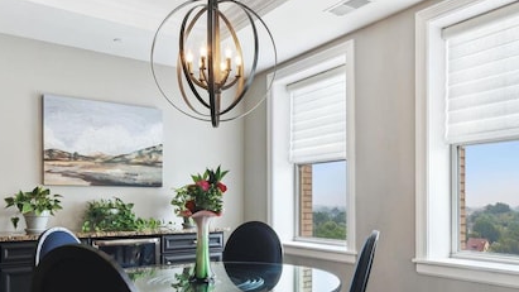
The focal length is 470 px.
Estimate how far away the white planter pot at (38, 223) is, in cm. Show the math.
Edges: (22, 215), (51, 215)
True size ≈ 22.0 cm
Apparent size = 51 - 22 = 29 px
Distance = focal length * true size / apparent size = 470 * 22.0 / 29 = 356.6 cm
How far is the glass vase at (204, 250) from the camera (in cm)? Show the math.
Edges: (204, 210), (204, 282)
True size ≈ 37.3 cm
Apparent size = 282 - 210 = 72 px
Distance = focal length * true size / apparent size = 470 * 37.3 / 72 = 243.5 cm
